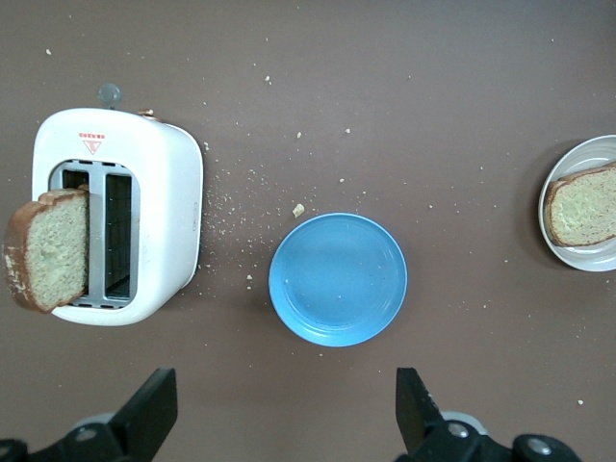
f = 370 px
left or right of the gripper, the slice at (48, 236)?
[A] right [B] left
B
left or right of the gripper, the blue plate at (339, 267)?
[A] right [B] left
A
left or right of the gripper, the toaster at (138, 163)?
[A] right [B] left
B
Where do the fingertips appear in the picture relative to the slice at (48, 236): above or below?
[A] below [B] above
A
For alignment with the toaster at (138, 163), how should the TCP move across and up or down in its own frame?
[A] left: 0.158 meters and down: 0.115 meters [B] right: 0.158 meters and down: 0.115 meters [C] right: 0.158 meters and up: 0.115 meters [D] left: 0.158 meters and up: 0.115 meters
D
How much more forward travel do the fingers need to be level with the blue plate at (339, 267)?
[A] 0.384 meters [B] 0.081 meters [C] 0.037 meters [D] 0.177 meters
A
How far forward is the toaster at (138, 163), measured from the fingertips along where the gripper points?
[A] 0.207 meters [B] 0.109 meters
A
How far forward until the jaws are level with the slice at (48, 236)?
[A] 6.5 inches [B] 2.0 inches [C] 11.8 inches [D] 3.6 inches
A
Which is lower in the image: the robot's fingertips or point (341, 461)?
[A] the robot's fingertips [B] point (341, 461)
B
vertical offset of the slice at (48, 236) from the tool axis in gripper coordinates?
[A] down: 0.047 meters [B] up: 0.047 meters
B
